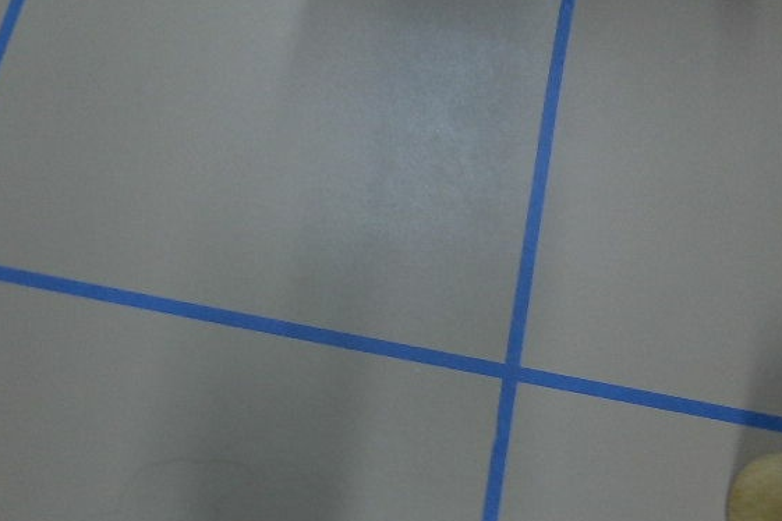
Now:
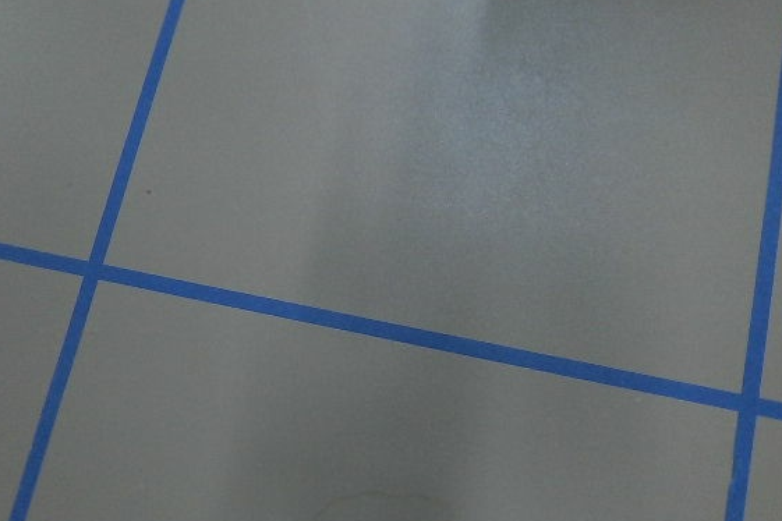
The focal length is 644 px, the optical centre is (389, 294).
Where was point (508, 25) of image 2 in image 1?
[319, 42]
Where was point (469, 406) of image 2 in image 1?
[272, 378]
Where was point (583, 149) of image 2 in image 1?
[380, 153]
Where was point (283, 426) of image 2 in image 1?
[101, 400]
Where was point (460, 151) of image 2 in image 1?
[272, 152]
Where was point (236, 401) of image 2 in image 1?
[57, 378]
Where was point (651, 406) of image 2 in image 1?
[430, 375]
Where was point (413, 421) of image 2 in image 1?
[221, 393]
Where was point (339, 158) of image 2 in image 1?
[162, 156]
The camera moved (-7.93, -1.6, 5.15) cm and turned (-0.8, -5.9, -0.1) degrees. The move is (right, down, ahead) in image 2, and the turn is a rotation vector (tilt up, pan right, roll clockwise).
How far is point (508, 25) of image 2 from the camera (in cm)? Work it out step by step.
Match in image 1: (319, 42)
Lens distortion: small
Corrected for the turn = (319, 42) rotated by (0.8, 5.9, 0.1) degrees = (386, 33)
Disparity in x = 386 - 508 = -122 px
Pixels from centre = 386 - 389 = -3 px
Depth = (focal length * move right - pixels from centre * move ahead) / disparity = (644 * (-7.93) - (-3) * 5.15) / (-122) = (-5106.92 - (-15.45)) / (-122) = -5091.47 / (-122) = 41.7 cm
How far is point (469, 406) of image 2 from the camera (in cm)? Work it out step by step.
Match in image 1: (272, 378)
Lens distortion: small
Corrected for the turn = (272, 378) rotated by (0.8, 5.9, 0.1) degrees = (339, 368)
Disparity in x = 339 - 469 = -130 px
Pixels from centre = 339 - 389 = -50 px
Depth = (focal length * move right - pixels from centre * move ahead) / disparity = (644 * (-7.93) - (-50) * 5.15) / (-130) = (-5106.92 - (-257.5)) / (-130) = -4849.42 / (-130) = 37.3 cm
